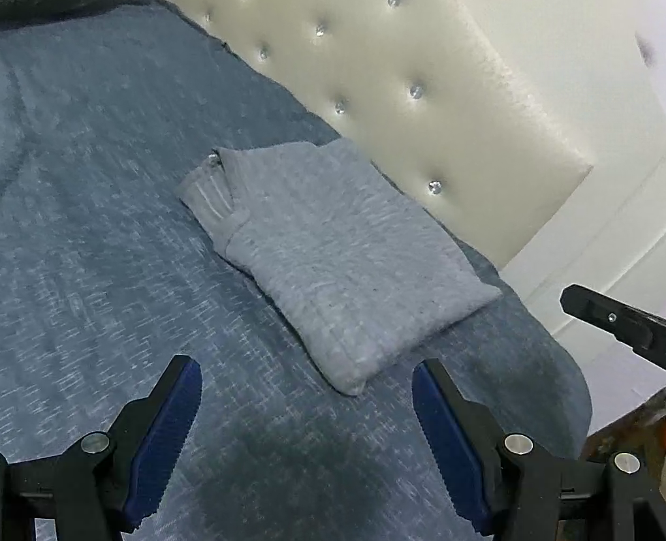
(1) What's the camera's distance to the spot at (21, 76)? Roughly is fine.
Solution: roughly 45 cm
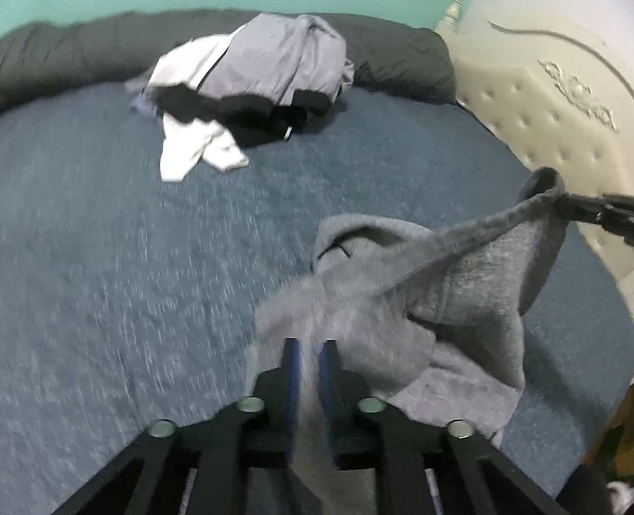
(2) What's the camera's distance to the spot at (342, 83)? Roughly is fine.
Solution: roughly 63 cm
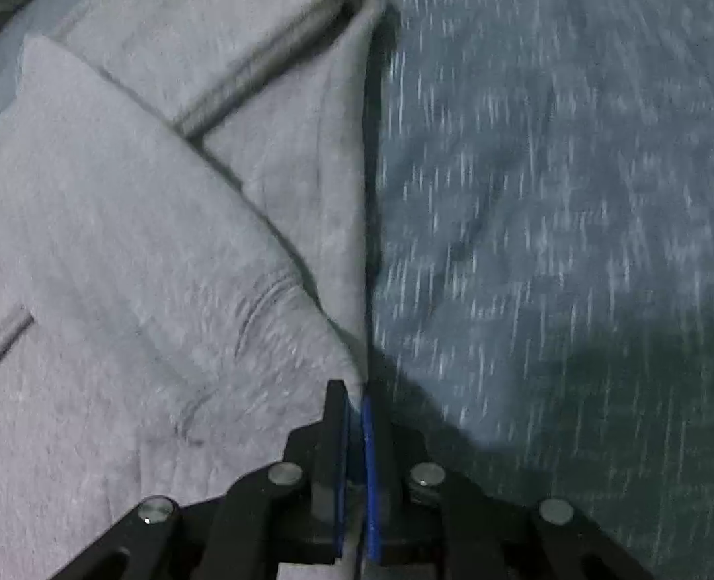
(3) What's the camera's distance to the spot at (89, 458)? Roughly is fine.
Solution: roughly 16 cm
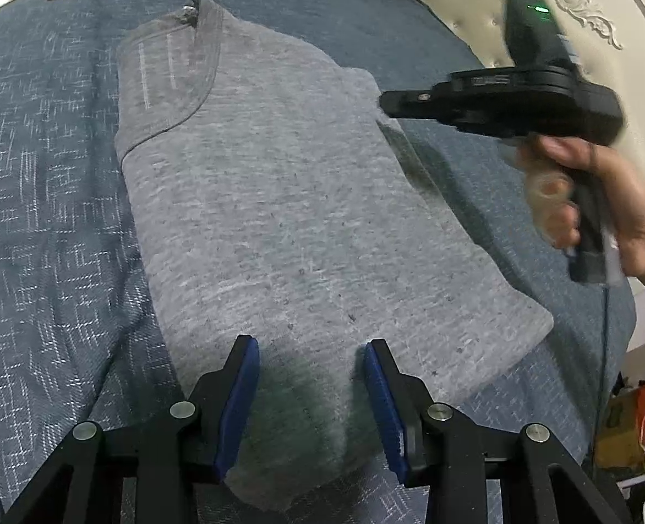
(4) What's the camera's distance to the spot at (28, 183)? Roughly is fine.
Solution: roughly 13 cm
